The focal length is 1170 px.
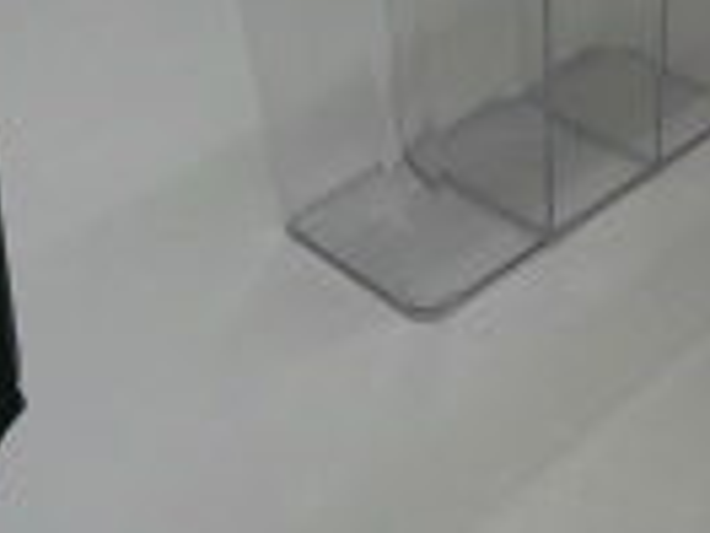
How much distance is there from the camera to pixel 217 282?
0.980 ft

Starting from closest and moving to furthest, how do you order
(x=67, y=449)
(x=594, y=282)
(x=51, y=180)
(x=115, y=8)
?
1. (x=67, y=449)
2. (x=594, y=282)
3. (x=51, y=180)
4. (x=115, y=8)

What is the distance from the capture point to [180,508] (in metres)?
0.24

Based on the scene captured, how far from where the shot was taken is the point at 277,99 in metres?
0.28

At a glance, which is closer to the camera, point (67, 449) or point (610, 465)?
point (610, 465)

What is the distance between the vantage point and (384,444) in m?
0.25

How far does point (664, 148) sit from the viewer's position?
30.8 cm

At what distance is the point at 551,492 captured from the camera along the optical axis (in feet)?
0.77

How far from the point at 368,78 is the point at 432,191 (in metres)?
0.03

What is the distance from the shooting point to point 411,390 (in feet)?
0.86

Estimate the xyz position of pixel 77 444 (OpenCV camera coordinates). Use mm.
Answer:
(-61, 39, 261)

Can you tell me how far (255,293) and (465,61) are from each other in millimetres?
86

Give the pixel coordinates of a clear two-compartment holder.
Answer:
(465, 56)

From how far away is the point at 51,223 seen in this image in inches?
12.96

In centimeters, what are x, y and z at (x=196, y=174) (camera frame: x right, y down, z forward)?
(-4.5, -2.6, 33.9)

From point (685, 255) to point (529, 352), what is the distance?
0.05 metres

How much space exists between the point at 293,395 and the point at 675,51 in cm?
12.9

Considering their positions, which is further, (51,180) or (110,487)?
(51,180)
